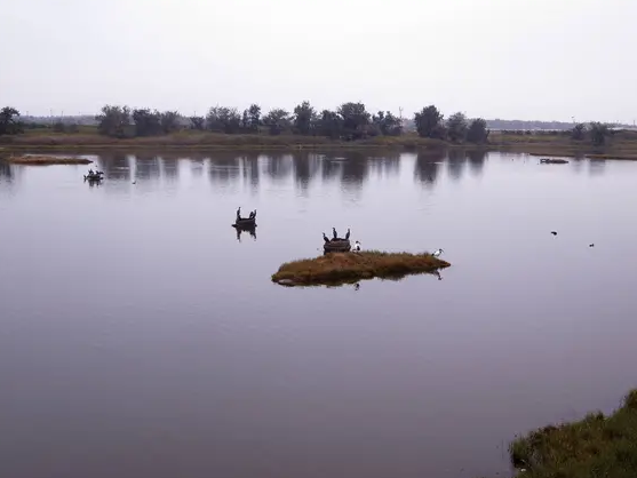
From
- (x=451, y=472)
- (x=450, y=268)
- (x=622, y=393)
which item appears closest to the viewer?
(x=451, y=472)

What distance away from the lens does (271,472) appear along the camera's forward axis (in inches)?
603

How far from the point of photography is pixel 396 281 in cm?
3287

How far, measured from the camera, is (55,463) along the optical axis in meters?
15.7

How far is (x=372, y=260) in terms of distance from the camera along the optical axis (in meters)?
34.8

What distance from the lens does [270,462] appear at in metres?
15.8

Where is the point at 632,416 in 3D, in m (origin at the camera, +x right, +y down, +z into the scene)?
(7.67, 4.33, 15.43)

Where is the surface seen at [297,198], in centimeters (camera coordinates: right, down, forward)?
(-209, -413, 6474)

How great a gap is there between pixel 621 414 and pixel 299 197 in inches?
2019

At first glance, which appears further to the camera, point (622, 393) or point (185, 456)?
point (622, 393)

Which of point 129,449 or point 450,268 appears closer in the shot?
point 129,449

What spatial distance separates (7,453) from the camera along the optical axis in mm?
16050

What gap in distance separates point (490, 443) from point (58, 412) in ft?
39.7

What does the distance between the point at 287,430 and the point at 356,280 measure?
1590 centimetres

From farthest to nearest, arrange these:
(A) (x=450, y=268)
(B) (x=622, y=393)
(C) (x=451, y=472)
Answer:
(A) (x=450, y=268) > (B) (x=622, y=393) > (C) (x=451, y=472)

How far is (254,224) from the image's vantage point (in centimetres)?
4778

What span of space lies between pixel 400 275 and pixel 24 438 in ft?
69.8

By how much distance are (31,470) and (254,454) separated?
211 inches

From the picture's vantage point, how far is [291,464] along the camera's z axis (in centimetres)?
1565

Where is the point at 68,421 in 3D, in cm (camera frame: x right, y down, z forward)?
(-700, 510, 1777)

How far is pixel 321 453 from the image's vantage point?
16.2 metres

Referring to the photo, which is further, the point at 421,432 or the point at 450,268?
the point at 450,268

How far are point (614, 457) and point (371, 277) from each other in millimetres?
20790
